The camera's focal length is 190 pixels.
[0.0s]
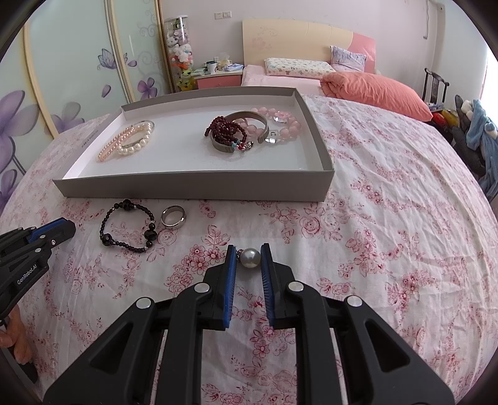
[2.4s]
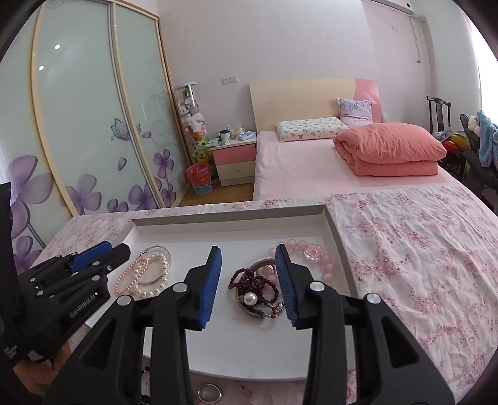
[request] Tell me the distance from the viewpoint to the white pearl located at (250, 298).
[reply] About 16.7 centimetres from the camera.
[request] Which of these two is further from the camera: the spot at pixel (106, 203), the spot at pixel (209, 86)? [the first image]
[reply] The spot at pixel (209, 86) is farther.
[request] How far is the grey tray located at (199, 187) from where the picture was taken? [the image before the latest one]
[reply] 14.7 centimetres.
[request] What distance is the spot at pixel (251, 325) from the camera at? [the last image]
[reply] The camera is 16.1 centimetres from the spot at pixel (251, 325).
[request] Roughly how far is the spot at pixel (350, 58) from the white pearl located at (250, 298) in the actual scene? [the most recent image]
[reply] I get 243.8 centimetres.
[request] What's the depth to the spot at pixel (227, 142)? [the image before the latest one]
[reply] It's about 19.6 centimetres away.
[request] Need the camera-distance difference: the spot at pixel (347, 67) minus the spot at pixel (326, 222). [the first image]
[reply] The spot at pixel (347, 67) is 128.2 centimetres farther back.
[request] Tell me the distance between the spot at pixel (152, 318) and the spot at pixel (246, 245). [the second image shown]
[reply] ~19.7 centimetres
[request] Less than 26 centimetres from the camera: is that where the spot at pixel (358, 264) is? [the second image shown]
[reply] yes
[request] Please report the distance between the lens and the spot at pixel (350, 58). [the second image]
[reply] 147.2 centimetres or so.
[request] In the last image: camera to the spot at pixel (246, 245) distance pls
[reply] I'd estimate 25.6 centimetres.
